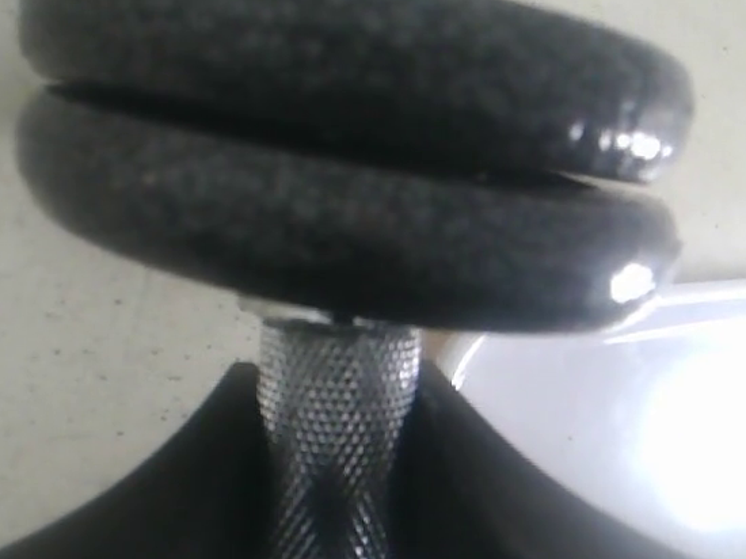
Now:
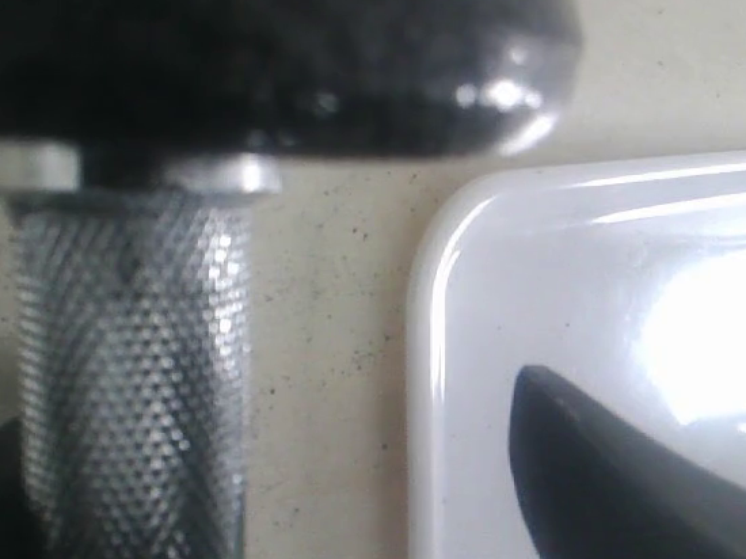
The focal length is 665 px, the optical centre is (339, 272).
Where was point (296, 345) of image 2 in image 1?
hidden
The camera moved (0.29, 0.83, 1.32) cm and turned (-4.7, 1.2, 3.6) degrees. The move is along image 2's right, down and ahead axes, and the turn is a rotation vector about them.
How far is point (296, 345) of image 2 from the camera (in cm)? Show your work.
Same point in image 1: hidden, so can't triangulate
Estimated depth ~ 11.9 cm
